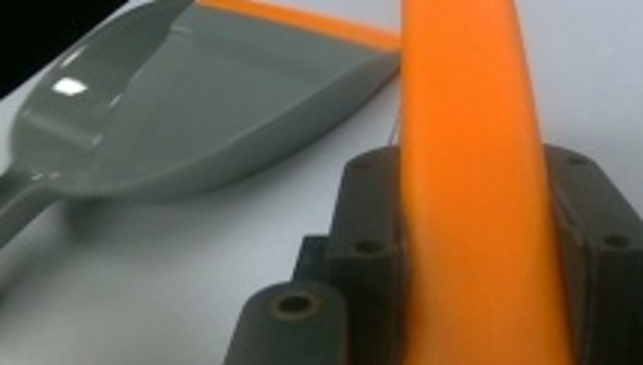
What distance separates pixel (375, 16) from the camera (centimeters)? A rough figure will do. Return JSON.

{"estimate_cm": 32}

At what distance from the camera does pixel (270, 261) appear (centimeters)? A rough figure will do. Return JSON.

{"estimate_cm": 24}

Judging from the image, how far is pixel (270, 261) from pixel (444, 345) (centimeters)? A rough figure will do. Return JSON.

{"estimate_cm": 17}

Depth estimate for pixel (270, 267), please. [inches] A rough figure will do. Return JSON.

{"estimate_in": 9}

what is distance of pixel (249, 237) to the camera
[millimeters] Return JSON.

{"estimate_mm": 251}

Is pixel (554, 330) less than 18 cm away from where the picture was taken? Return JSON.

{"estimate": true}

